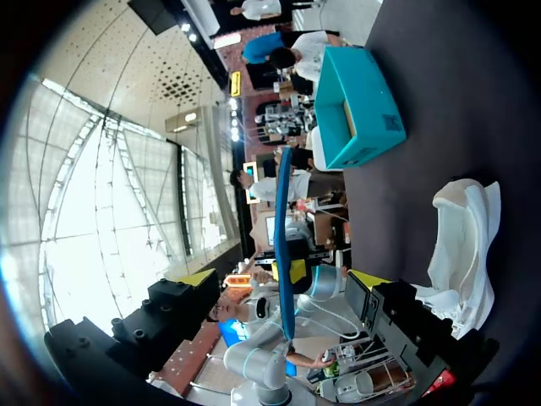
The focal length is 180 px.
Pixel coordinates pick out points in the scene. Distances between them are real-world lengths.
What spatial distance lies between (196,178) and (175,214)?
1687 mm

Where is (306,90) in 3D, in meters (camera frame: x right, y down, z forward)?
(0.625, -3.095, 3.910)

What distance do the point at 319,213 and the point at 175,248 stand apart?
15.120 ft

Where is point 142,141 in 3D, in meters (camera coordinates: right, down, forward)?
(-4.266, -2.022, 3.894)

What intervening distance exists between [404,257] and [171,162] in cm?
661.2

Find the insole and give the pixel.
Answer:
(281, 228)

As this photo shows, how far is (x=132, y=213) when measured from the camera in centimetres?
342.1

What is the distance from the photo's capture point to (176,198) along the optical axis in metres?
5.281

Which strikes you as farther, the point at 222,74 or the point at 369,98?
the point at 222,74

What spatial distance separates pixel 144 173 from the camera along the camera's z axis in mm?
4006

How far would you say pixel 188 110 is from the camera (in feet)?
16.913

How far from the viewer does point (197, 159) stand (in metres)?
5.999

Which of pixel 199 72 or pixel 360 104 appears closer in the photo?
pixel 360 104

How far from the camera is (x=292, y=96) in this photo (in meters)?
3.359

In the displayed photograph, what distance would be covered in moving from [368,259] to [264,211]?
271.44 inches

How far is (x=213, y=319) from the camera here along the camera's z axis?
900mm

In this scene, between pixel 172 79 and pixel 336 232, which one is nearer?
pixel 336 232

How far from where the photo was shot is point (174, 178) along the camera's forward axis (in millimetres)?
5305
